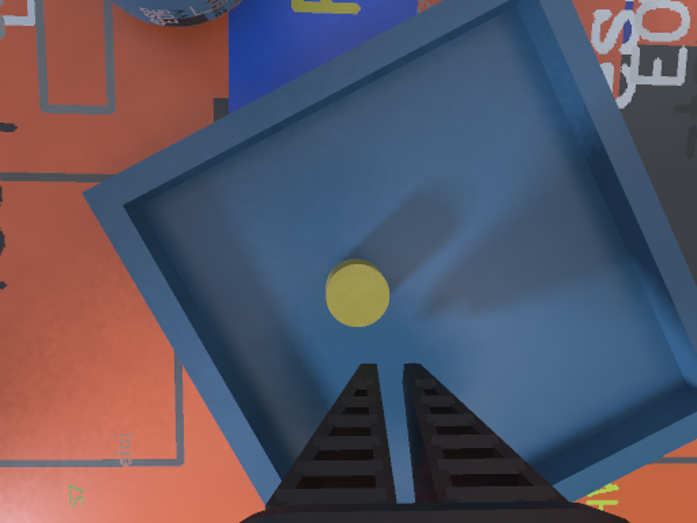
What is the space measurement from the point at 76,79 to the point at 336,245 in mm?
90

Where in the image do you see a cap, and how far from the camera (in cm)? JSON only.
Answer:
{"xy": [357, 293], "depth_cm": 13.4}

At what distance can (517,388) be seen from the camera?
155 mm

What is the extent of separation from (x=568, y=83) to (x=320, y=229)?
0.081 m

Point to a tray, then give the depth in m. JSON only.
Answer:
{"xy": [460, 233], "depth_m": 0.149}

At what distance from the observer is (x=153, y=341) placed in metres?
0.152

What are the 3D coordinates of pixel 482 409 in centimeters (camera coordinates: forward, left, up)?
(15.5, -4.3, -4.7)

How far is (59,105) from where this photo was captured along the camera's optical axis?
14.3 centimetres

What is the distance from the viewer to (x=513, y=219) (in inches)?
5.86

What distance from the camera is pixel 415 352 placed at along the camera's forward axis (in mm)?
152

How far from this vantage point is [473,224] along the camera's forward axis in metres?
0.148

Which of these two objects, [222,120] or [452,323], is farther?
[452,323]

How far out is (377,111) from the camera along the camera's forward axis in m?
0.144

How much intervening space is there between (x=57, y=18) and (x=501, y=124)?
132 mm

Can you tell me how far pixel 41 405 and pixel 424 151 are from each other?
14.1 cm

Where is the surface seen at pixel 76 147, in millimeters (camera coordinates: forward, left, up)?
(144, 80, 34)

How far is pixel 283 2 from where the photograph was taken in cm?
14.2
